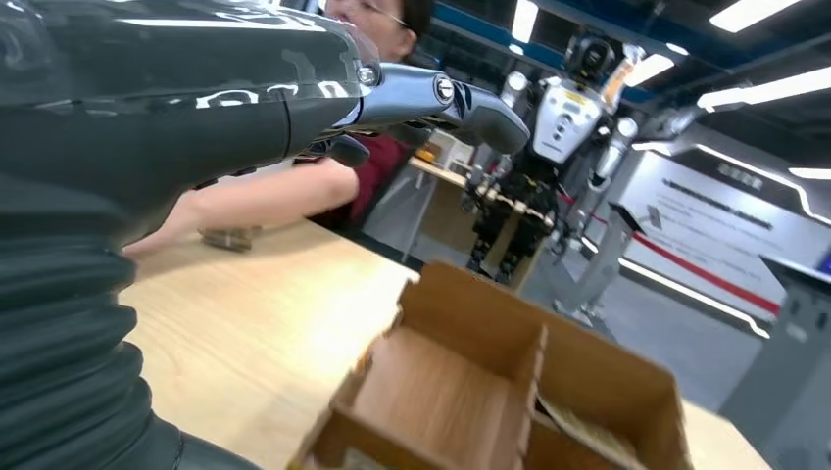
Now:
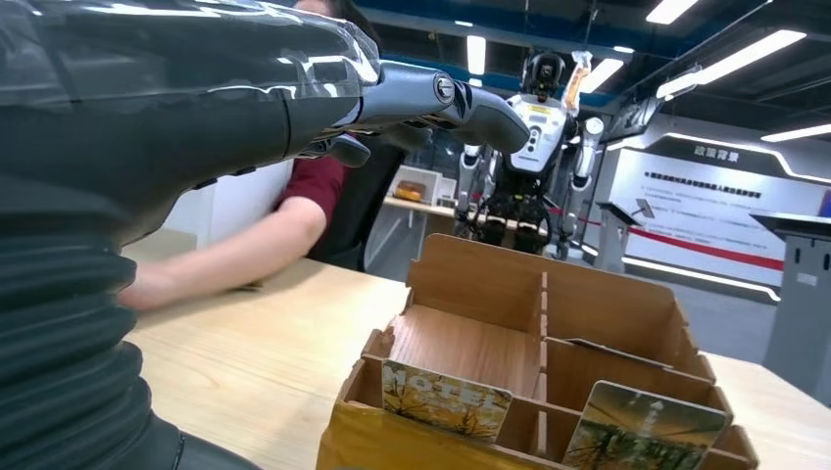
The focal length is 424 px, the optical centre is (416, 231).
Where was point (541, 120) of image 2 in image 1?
[574, 110]
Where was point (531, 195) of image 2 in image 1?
[546, 183]
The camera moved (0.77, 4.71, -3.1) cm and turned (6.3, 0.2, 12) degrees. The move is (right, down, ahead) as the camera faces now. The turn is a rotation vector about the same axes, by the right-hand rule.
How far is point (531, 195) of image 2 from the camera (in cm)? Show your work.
Match in image 1: (546, 183)
Lens distortion: small
With the camera's turn undone = (546, 183) rotated by (-6.3, -0.2, -12) degrees = (535, 204)
Disparity in y = 204 - 195 = 9 px, too small to triangulate
Depth by eye: about 206.5 cm
